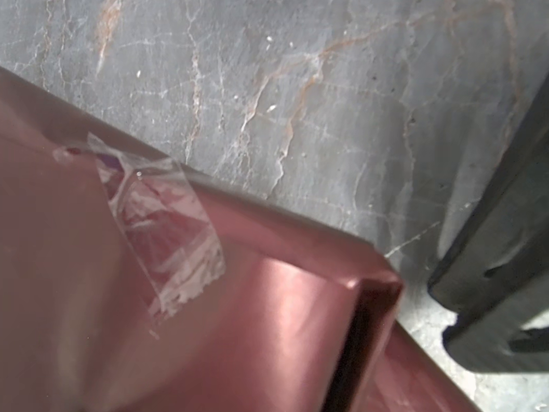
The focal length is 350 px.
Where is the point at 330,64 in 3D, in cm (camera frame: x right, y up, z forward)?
(2.1, 5.5, 16.3)

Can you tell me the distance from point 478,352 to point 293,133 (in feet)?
0.33

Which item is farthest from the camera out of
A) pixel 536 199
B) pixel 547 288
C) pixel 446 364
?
pixel 446 364

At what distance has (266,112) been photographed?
0.16m

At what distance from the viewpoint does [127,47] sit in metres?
0.17

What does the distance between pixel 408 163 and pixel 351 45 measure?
0.05 meters

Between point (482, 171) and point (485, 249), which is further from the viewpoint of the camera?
point (482, 171)

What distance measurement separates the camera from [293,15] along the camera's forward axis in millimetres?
165

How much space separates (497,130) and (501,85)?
1.6 centimetres

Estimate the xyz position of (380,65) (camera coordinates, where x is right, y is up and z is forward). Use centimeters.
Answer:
(4.0, 5.2, 16.2)

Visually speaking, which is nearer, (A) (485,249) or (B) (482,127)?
(A) (485,249)

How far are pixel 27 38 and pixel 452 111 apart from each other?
20.2 centimetres

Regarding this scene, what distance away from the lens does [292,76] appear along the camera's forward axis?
0.16 m

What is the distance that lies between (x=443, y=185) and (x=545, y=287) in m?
0.07

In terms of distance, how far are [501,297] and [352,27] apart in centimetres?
11.2

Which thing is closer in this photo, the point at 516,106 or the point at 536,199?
the point at 536,199

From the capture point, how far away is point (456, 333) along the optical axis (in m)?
0.12

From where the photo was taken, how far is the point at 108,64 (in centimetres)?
16.6

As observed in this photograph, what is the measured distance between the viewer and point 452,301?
144 mm

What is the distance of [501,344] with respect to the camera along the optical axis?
0.370 feet

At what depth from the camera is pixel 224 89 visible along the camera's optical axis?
16.4 centimetres

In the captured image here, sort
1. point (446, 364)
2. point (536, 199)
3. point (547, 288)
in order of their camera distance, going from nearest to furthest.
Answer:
point (547, 288) < point (536, 199) < point (446, 364)

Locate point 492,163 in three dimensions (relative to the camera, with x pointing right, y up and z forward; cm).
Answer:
(8.1, 1.4, 15.8)
